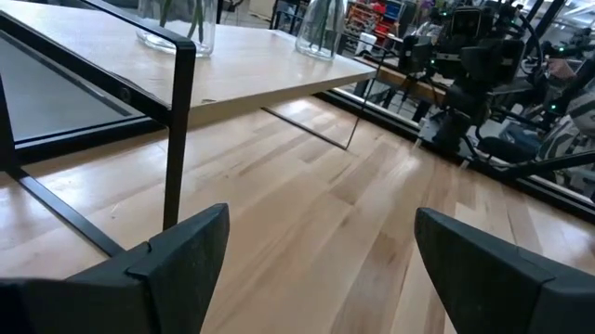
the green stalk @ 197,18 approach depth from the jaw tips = 0.165 meters.
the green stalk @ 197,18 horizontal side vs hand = Left.
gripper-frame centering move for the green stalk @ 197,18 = Left 0.091 meters, then up 0.087 meters.
